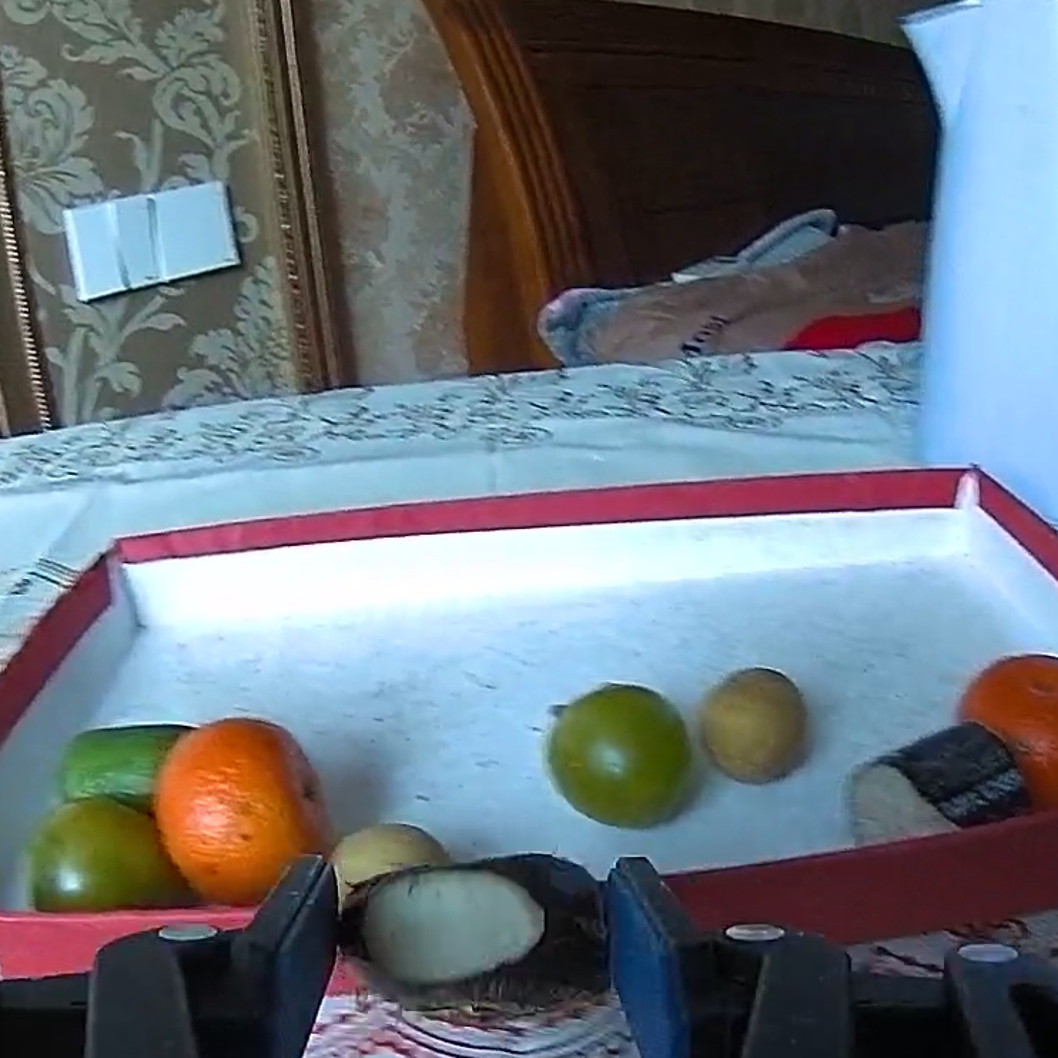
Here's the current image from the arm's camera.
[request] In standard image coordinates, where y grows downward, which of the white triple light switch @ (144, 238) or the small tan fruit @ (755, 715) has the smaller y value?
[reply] the white triple light switch
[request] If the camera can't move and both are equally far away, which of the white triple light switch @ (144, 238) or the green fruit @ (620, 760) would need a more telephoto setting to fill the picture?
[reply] the green fruit
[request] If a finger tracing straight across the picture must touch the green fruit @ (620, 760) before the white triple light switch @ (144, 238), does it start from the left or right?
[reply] right
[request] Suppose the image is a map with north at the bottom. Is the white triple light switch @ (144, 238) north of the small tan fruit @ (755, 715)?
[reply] no
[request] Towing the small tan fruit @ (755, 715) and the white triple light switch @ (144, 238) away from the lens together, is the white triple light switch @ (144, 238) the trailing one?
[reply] no
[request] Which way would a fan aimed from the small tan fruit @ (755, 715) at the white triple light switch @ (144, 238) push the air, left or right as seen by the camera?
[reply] left
